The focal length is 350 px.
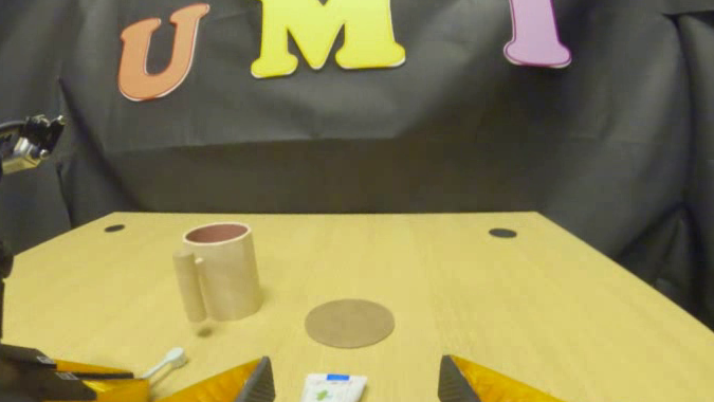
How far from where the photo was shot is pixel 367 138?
677 mm

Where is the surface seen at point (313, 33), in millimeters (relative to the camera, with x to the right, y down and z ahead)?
(-96, -420, 659)

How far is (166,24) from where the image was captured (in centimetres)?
69.0

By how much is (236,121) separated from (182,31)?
35.1 cm

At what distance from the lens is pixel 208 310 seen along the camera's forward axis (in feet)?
0.995

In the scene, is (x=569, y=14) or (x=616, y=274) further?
(x=569, y=14)

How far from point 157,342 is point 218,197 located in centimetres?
54.1

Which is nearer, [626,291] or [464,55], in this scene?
[626,291]

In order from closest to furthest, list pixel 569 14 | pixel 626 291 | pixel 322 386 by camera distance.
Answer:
pixel 322 386, pixel 626 291, pixel 569 14

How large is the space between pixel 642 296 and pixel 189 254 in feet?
1.627

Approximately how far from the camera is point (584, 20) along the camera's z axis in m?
0.506

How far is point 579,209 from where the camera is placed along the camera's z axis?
610 mm

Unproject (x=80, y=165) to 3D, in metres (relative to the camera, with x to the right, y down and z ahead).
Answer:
(-0.894, -0.139, 0.818)

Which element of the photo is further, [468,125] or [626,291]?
[468,125]

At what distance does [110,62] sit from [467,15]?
0.981 meters

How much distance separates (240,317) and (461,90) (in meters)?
0.589

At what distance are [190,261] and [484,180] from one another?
0.579m

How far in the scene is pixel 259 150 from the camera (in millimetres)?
716

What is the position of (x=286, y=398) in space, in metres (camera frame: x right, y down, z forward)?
(-0.053, 0.163, 0.205)

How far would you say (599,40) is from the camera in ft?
1.671

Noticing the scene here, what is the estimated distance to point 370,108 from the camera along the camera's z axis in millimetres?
665

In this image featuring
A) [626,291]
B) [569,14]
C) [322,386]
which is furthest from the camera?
[569,14]

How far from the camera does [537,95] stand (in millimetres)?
582
